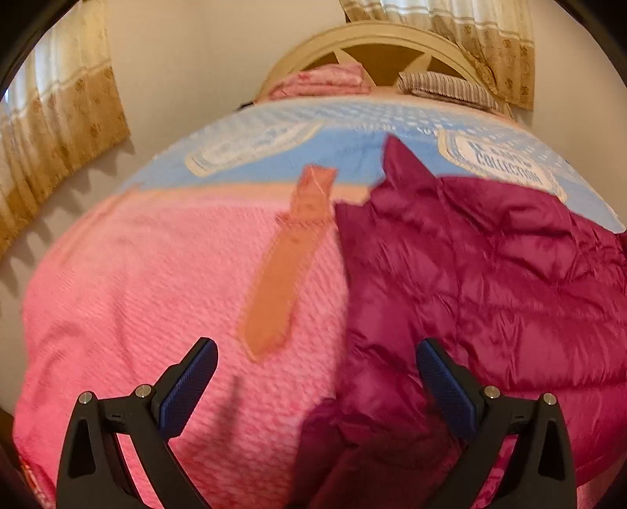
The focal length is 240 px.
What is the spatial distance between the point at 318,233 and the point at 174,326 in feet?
0.50

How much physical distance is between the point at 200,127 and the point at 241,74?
58.7 cm

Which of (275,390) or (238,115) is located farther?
(238,115)

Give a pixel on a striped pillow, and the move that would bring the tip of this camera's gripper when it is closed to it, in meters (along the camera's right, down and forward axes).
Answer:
(447,88), offset (0.745, -1.061, 0.795)

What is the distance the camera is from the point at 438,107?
76.7 centimetres

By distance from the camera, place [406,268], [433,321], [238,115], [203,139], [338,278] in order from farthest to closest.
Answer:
[238,115], [203,139], [338,278], [406,268], [433,321]

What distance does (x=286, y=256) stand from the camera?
206 mm

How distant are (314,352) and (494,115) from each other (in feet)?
5.00

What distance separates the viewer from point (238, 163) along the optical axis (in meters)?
0.39

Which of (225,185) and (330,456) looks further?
(225,185)

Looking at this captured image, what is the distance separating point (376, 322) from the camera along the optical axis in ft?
0.41

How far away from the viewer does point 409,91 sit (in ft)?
3.41

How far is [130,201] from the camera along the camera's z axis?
0.36 metres

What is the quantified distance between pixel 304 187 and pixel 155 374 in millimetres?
259

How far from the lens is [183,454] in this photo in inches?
3.77

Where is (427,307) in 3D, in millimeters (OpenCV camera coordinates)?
(66, 23, 132)

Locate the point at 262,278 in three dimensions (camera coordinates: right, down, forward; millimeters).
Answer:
(-43, 7, 190)

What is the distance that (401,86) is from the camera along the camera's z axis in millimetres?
1038

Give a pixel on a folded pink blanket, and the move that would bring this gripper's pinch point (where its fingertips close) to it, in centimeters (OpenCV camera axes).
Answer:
[321,80], offset (3.2, -106.9, 89.6)
